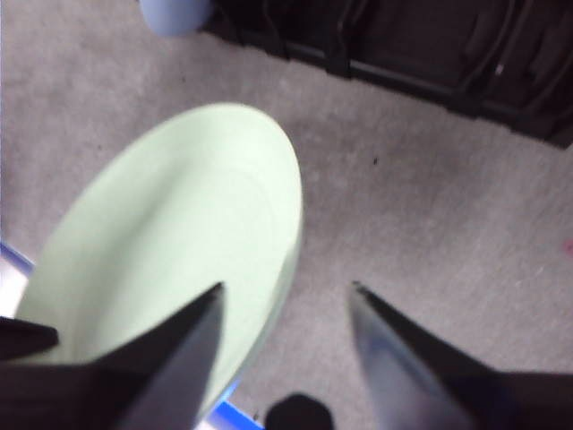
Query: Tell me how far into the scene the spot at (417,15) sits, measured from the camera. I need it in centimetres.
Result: 34.2 cm
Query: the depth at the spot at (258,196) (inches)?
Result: 9.9 in
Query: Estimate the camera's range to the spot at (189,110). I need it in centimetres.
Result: 41.4 cm
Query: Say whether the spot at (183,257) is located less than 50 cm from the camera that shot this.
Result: Yes
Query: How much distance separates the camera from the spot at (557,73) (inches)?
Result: 11.4 in
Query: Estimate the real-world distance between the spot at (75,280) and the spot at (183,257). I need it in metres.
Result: 0.081 m
